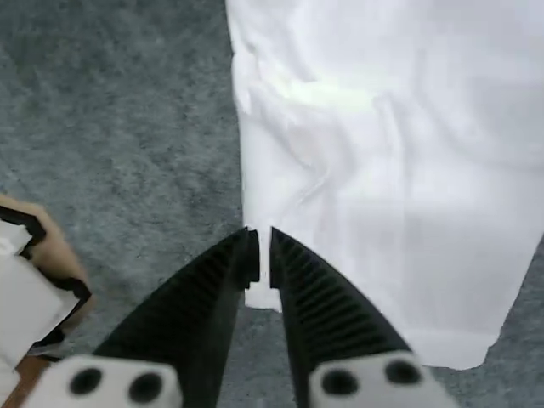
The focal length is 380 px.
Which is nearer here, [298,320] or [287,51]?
[298,320]

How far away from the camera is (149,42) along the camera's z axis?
16.4cm

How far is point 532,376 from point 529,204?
131mm

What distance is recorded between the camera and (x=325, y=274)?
0.110m

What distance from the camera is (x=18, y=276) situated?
0.226 meters

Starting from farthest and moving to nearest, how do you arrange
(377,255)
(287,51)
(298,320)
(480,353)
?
(480,353)
(377,255)
(287,51)
(298,320)

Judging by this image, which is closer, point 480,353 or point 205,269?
point 205,269

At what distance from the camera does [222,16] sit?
154mm

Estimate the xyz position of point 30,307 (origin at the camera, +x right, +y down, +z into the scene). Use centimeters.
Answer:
(-13.9, 6.4, 22.7)

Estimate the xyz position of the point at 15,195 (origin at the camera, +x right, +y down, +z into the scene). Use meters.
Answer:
(-0.145, -0.002, 0.223)

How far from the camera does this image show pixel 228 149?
0.185 metres

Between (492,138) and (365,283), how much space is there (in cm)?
9.6

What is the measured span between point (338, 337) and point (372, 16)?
0.387ft

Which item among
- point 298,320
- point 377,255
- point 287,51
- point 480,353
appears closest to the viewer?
point 298,320

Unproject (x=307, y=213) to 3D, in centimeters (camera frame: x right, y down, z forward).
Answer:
(2.0, 0.8, 19.3)

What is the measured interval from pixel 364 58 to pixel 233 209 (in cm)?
9.7

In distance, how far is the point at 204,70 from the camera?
6.57 inches

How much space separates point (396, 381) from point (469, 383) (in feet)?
0.727

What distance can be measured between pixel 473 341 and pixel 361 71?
0.171 m

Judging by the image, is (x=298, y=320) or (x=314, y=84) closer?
(x=298, y=320)

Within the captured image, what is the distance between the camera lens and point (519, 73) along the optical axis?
0.487 ft

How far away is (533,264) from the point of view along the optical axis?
194mm

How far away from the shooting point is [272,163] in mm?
182
